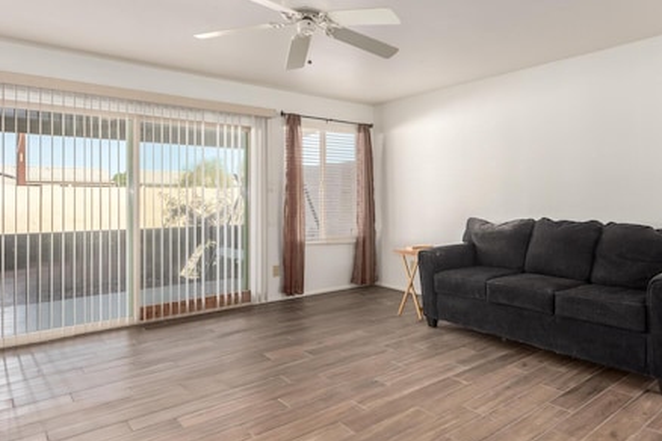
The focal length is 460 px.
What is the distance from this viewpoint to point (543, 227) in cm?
388

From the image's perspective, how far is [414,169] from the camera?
557 cm

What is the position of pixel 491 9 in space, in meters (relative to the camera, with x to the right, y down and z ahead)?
(1.10, -1.43, 2.90)

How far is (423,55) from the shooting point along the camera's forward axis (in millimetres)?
3893

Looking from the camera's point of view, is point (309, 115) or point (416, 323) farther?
point (309, 115)

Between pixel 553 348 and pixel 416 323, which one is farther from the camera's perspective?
pixel 416 323

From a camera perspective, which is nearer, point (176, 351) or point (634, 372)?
point (634, 372)

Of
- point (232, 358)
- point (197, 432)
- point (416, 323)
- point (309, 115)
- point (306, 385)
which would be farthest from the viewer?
point (309, 115)

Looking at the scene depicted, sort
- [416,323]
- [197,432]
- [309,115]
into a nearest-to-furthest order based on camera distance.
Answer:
[197,432], [416,323], [309,115]

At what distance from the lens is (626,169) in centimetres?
355

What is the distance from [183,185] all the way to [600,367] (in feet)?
12.9

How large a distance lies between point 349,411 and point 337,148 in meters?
3.78

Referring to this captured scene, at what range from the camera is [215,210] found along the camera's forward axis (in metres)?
4.86

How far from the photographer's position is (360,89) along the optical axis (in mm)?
5224

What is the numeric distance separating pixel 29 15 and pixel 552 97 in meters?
4.25

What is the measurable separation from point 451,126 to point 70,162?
3.76 metres

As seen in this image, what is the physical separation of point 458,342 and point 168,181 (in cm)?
307

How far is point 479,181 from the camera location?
477 cm

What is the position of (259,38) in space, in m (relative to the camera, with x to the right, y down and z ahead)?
(-0.55, -1.44, 3.57)

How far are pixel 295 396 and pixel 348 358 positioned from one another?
684 millimetres

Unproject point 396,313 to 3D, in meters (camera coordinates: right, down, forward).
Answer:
(0.69, 0.93, 4.64)

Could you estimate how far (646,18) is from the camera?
2956 millimetres

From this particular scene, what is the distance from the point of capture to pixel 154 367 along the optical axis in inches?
133
